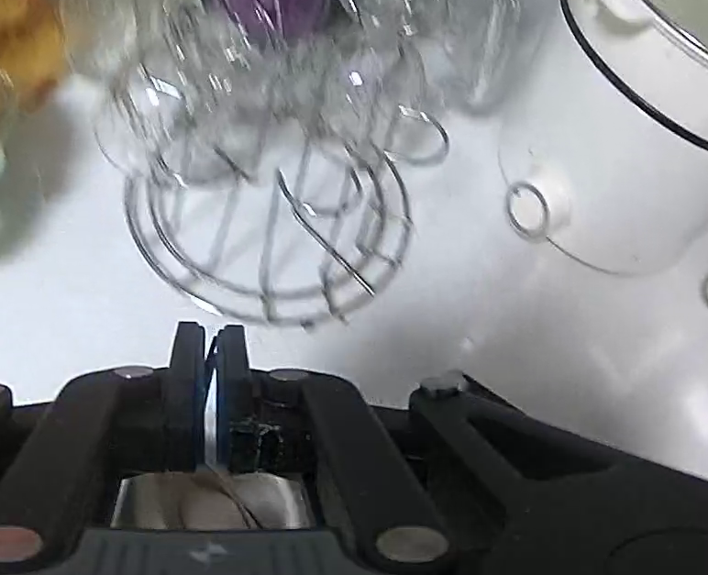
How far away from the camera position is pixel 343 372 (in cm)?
38.8

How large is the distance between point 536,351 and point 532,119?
5.94 inches

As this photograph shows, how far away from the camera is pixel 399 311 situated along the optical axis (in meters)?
0.417

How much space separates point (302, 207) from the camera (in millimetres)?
434

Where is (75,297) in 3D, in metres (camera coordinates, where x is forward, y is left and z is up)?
(0.368, 0.156, -0.008)

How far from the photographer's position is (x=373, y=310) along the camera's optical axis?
41.4 centimetres

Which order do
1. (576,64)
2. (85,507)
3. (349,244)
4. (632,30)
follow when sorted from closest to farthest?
(85,507) → (632,30) → (576,64) → (349,244)

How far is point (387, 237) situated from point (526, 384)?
0.129m

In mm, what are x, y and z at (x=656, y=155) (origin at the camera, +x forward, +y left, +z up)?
(372, -180, 69)

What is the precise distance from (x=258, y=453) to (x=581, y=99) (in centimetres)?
34.9

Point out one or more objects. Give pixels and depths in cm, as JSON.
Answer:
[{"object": "white cooker", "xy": [681, 82], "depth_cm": 32.8}]

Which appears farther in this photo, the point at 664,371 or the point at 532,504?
the point at 664,371

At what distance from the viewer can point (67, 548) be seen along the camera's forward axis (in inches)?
2.43

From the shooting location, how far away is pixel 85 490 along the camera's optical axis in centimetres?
7.1

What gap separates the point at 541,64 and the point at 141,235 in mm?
276

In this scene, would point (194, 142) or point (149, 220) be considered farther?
point (149, 220)

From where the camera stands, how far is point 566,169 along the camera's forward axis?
1.396ft

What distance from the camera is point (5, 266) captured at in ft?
1.201
